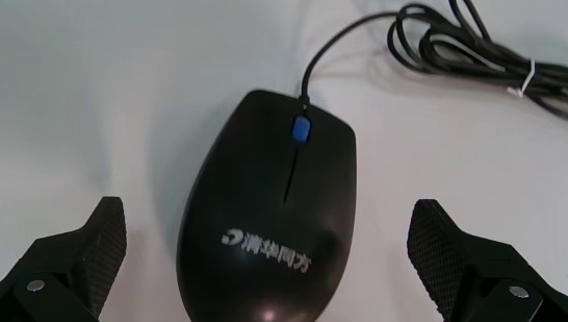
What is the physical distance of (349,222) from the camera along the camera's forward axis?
0.180 metres

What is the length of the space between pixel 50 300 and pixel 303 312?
0.316ft

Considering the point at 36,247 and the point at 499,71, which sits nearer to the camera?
the point at 36,247

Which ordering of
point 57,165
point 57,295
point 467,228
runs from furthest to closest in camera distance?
point 467,228, point 57,165, point 57,295

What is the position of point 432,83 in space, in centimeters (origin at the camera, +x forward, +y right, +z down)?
(26.9, 8.4, -4.4)

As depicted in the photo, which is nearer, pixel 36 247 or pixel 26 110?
pixel 36 247

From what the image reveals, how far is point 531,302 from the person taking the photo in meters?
0.098

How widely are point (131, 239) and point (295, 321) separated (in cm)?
7.2

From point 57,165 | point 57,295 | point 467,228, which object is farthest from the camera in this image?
point 467,228

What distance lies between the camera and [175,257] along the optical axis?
0.583ft

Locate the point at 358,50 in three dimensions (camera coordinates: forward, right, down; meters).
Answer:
(0.263, 0.041, -0.062)

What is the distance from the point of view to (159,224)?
182mm

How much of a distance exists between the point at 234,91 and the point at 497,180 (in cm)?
14.7

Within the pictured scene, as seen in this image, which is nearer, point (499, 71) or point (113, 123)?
point (113, 123)

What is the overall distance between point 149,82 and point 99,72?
0.023m

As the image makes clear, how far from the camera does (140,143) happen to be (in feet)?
0.640

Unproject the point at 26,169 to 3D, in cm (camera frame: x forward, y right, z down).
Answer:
(17.3, -10.4, 0.3)

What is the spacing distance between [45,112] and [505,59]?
24.7 centimetres

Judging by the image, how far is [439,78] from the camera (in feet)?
0.896

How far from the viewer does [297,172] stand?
17.8 cm

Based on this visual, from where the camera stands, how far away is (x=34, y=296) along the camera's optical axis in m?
0.088

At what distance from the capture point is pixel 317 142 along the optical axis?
7.46 inches

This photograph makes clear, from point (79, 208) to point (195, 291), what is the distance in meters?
0.059
